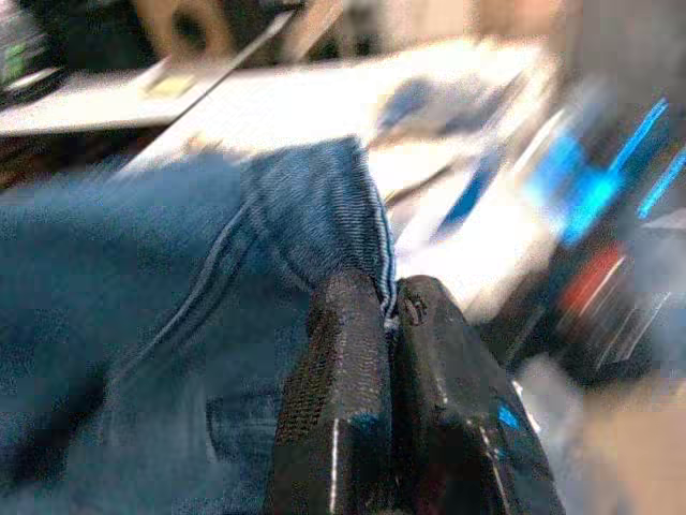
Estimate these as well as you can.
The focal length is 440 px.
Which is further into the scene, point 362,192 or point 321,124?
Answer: My answer is point 321,124.
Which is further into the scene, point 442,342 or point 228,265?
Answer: My answer is point 228,265.
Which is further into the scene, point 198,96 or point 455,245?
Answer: My answer is point 198,96.
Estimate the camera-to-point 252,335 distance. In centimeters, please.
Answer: That's 12.7 cm.
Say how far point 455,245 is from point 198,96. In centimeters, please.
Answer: Just about 71.7 cm.
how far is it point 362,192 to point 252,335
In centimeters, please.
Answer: It comes to 5.5 cm.
